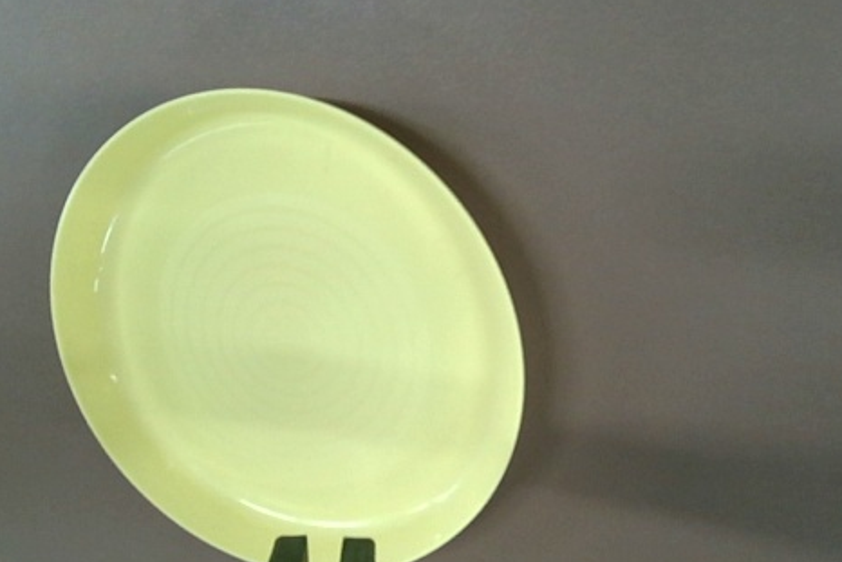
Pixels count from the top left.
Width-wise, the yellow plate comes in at 0.18 meters.
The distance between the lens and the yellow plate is 0.26 meters.
